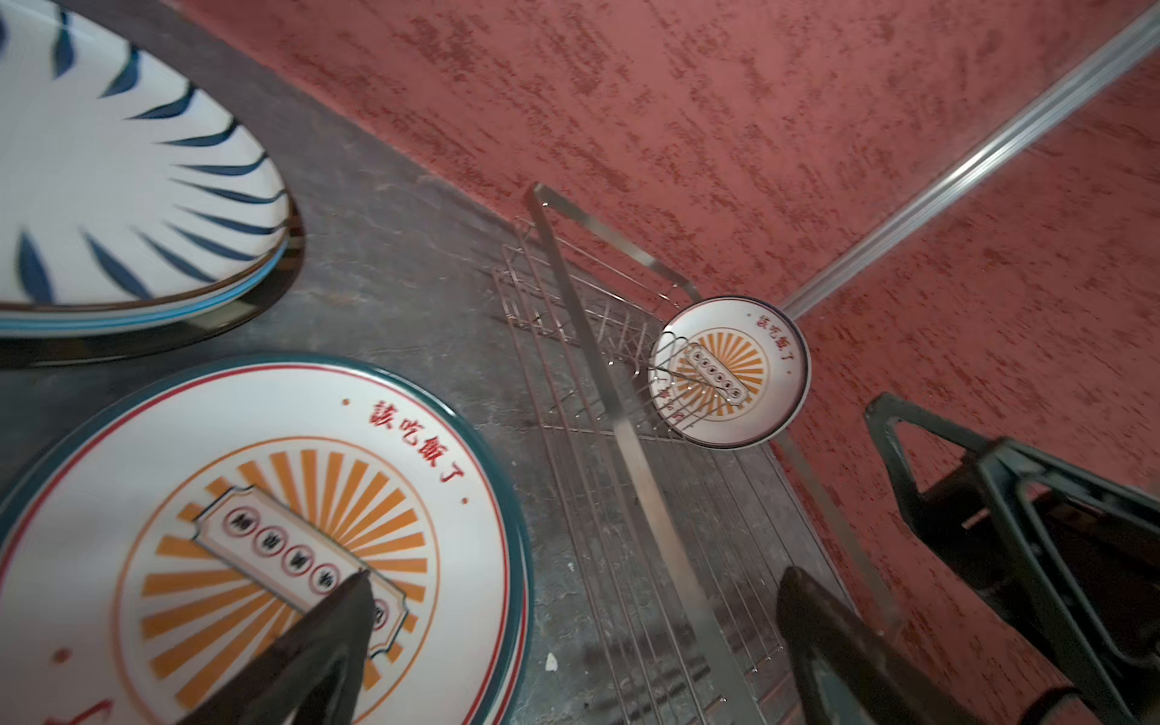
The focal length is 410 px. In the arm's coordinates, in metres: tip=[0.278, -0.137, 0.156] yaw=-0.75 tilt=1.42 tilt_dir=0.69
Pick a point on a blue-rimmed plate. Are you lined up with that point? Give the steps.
Blue-rimmed plate: at (147, 205)
Where the gripper would land if lowered straight down: (351, 724)
Gap right in the picture ~ -0.181 m
Gap up in the picture ~ 0.166 m
Picture right, in the arm's axes = (cos(yaw), sin(yaw)) = (cos(-0.75), sin(-0.75)) = (0.732, -0.682)
Picture up, in the arm's axes = (-sin(yaw), cos(yaw)) = (0.682, 0.732)
Move = gap right * picture right + gap up * picture up = -0.181 * (0.732, -0.682) + 0.166 * (0.682, 0.732) = (-0.019, 0.245) m
Goal = tip + move = (0.278, -0.137) + (-0.019, 0.245) = (0.259, 0.108) m
Distance to move = sqrt((-0.019)**2 + 0.245**2) = 0.246 m
Lined up (within 0.02 m)? 0.246 >= 0.02, so no
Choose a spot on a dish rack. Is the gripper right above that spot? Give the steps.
Dish rack: at (698, 628)
Where the gripper would land if lowered straight down: (351, 724)
Gap right in the picture ~ 0.109 m
Gap up in the picture ~ 0.031 m
Picture right, in the arm's axes = (cos(yaw), sin(yaw)) = (cos(-0.75), sin(-0.75)) = (0.732, -0.682)
Picture up, in the arm's axes = (-sin(yaw), cos(yaw)) = (0.682, 0.732)
Move = gap right * picture right + gap up * picture up = 0.109 * (0.732, -0.682) + 0.031 * (0.682, 0.732) = (0.101, -0.052) m
Goal = tip + move = (0.278, -0.137) + (0.101, -0.052) = (0.379, -0.189) m
Distance to move = sqrt(0.101**2 + (-0.052)**2) = 0.114 m
Lined up (within 0.02 m)? 0.114 >= 0.02, so no
